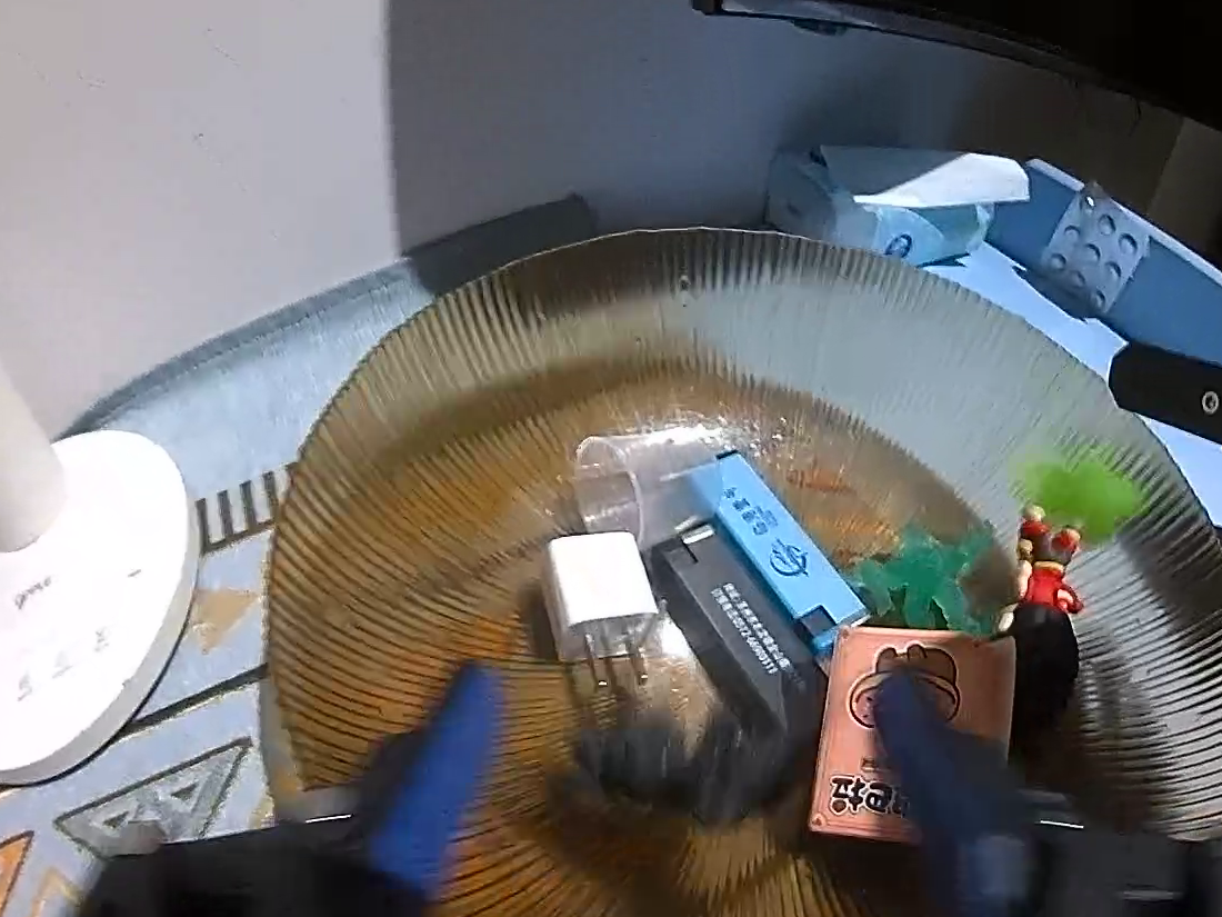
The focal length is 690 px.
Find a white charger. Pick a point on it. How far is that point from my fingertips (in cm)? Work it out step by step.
Where the fingertips would meet: pixel (678, 672), depth: about 13.1 cm
White charger: pixel (598, 586), depth: about 18.8 cm
Forward = object depth - fingertip depth = 18.8 - 13.1 = 5.7 cm
Right of the fingertips: about -2.2 cm
Down from the fingertips: about -0.9 cm
Total distance = sqrt(forward^2 + right^2 + down^2) = sqrt(5.7^2 + (-2.2)^2 + (-0.9)^2) = 6.2 cm
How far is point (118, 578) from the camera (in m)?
0.18
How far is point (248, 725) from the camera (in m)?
0.17
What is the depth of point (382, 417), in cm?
17.7
